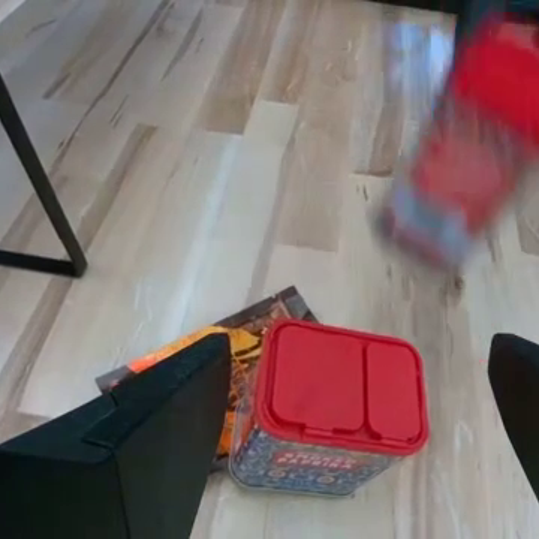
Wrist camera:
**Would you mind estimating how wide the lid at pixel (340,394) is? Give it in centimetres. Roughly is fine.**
5

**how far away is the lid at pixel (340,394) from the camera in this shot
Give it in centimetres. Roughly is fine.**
18

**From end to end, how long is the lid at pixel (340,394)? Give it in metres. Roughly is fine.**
0.06

